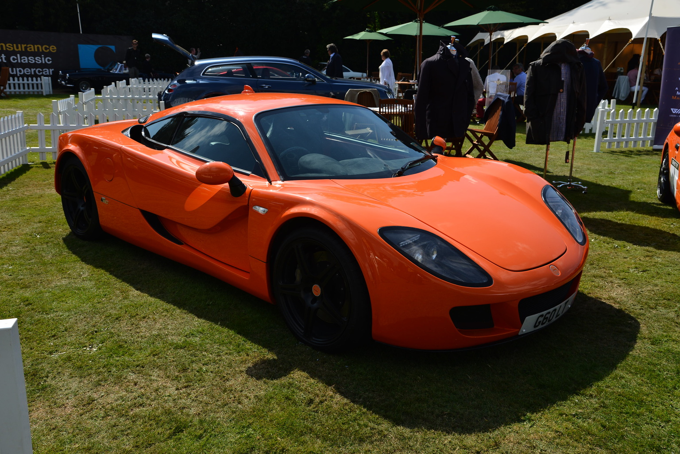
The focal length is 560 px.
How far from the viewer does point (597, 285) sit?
3926 mm

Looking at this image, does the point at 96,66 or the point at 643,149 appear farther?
the point at 96,66

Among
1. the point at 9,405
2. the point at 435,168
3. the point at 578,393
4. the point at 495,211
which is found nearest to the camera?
the point at 9,405

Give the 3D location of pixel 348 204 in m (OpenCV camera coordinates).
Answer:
(0.04, -0.12, 2.90)

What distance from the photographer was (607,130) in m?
13.2

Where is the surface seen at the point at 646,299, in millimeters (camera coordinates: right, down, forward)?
(2015, 478, 3676)

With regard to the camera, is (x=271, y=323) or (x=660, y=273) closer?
(x=271, y=323)

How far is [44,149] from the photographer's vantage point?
8617mm

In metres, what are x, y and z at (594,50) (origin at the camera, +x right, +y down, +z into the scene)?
(10.54, -7.29, 23.11)

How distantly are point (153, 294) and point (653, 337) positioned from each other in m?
3.12

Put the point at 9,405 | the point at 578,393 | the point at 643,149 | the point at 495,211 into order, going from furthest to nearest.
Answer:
the point at 643,149 → the point at 495,211 → the point at 578,393 → the point at 9,405

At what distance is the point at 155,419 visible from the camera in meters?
2.49

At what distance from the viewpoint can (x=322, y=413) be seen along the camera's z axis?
2.52m

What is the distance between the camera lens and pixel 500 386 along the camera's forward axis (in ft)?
8.82

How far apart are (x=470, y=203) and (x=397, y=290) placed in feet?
2.56

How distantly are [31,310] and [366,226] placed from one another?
231cm

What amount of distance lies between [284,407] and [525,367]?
48.9 inches

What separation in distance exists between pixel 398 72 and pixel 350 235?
30.7m

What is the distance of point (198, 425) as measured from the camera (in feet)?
8.00

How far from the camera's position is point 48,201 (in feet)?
20.5

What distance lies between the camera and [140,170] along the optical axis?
4.03 m

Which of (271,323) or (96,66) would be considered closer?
(271,323)

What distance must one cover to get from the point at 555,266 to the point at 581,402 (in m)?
0.67
